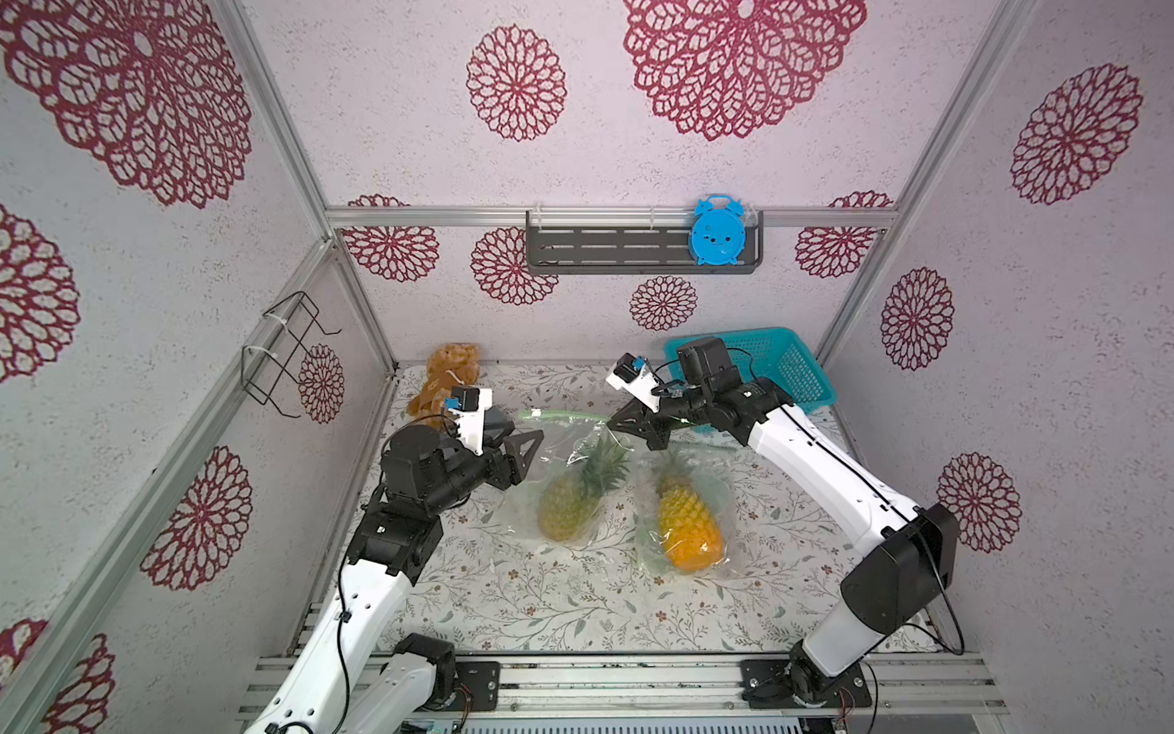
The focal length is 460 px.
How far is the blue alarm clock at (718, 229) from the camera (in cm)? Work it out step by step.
Opposite edges: (690, 229), (745, 229)
True span: about 10.8 cm
Apparent span = 745 - 690 = 55 px
Depth = focal length * true span / apparent span = 460 * 10.8 / 55 = 90.3 cm
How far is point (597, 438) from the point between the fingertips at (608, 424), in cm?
3.1
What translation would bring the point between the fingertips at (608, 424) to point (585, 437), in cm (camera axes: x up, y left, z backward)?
-2.0, 3.8, 1.4
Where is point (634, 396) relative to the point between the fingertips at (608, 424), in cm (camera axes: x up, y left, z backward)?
4.5, -3.5, 8.8
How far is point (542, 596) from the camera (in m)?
0.85
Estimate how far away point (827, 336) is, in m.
1.21
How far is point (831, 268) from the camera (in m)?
1.07
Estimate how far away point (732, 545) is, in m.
0.92
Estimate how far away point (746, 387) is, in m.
0.58
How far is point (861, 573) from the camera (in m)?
0.47
